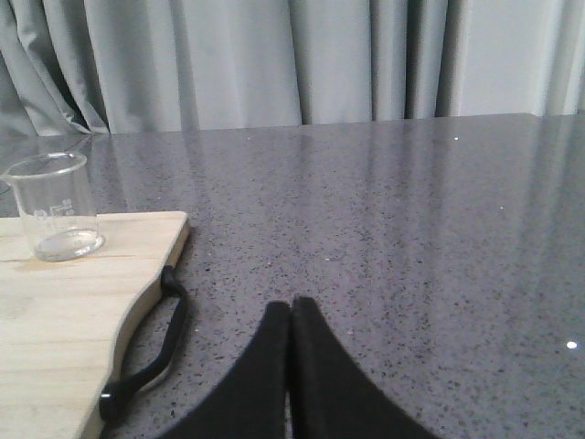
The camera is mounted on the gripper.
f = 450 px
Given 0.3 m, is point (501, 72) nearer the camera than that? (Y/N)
N
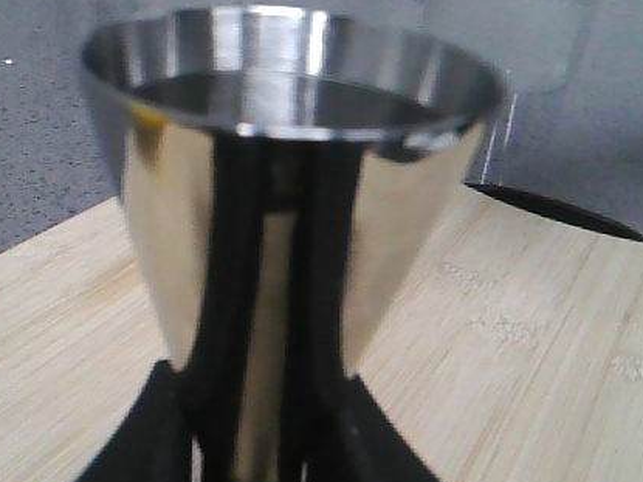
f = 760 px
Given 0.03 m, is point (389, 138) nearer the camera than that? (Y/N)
N
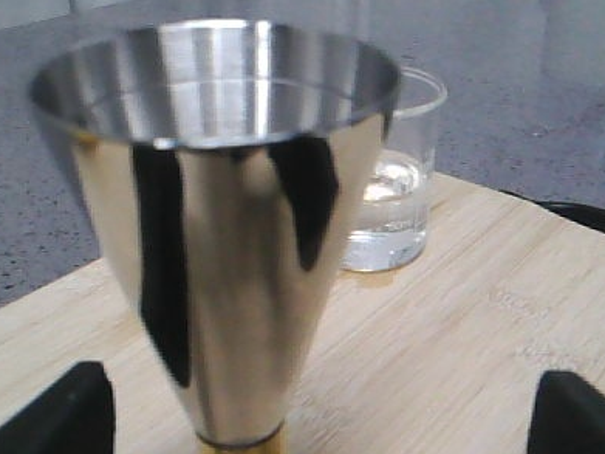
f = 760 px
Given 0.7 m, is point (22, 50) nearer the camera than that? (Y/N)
Y
